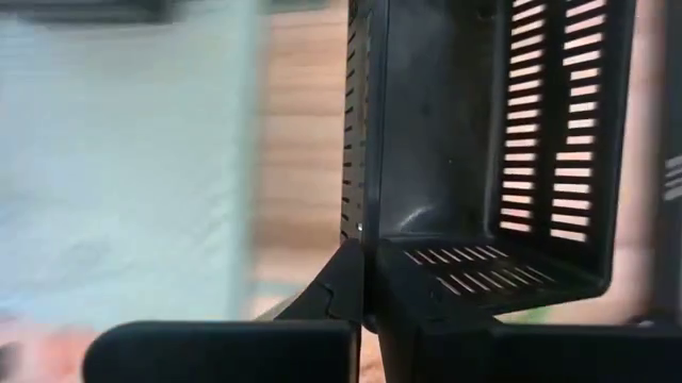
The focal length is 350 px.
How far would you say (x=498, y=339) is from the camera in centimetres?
3.7

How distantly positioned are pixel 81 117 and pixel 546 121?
51.5 centimetres

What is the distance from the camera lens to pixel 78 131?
1.450 feet

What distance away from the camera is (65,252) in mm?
446

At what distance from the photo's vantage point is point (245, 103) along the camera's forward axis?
384 mm

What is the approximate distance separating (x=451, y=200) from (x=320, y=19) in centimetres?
25.7

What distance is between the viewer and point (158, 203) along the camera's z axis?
0.412m

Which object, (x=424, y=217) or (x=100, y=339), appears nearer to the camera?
(x=100, y=339)

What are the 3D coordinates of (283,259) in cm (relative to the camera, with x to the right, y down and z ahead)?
(-5.8, 7.0, 37.3)

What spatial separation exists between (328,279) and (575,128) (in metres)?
0.174

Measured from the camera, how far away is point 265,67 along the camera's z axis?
37.8cm

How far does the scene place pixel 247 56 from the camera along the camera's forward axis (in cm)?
38.3

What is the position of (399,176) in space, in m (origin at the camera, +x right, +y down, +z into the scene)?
(0.037, -0.011, 0.210)

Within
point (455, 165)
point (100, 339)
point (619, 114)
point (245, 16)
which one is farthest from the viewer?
point (245, 16)

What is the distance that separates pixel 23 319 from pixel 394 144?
56.1 cm

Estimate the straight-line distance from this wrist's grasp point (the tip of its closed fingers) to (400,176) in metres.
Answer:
0.109

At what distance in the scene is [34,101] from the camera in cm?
45.9

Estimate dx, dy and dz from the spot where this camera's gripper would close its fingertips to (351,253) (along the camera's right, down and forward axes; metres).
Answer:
(-0.007, -0.003, -0.019)

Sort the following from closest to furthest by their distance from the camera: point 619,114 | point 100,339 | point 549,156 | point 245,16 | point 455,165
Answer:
point 100,339 < point 619,114 < point 549,156 < point 455,165 < point 245,16

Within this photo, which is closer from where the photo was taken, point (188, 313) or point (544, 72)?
point (544, 72)

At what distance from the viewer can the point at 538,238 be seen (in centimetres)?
19.4

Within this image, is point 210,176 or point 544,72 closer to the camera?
point 544,72

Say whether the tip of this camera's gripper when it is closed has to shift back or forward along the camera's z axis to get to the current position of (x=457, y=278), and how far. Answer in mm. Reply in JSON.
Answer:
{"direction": "forward", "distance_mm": 59}

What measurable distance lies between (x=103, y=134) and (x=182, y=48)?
15.1 cm

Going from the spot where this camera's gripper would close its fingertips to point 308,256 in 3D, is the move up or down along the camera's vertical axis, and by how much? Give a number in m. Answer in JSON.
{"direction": "down", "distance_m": 0.048}

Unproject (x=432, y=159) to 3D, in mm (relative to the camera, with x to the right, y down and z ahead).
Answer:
(59, -22, 215)

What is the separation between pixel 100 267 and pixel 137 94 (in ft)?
0.733
